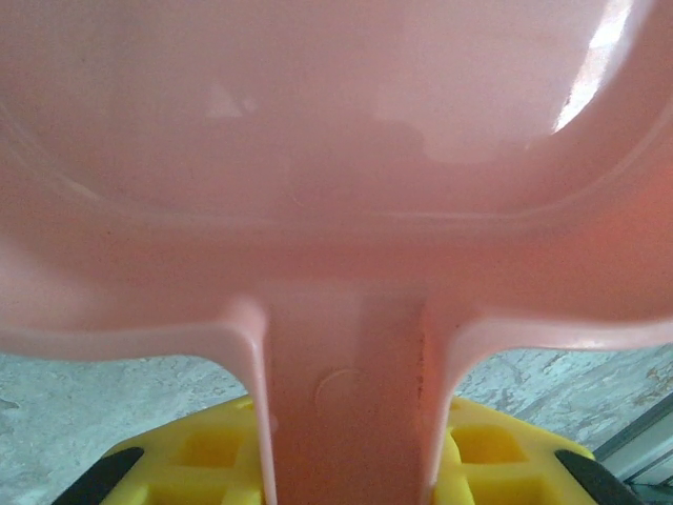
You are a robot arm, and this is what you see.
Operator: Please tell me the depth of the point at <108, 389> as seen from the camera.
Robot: 13.4 centimetres
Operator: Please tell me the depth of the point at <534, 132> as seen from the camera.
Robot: 7.8 centimetres
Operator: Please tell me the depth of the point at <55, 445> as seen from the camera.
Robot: 15.0 centimetres
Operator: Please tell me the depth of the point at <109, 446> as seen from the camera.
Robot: 15.4 centimetres
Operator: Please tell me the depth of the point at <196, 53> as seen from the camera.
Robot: 7.2 centimetres
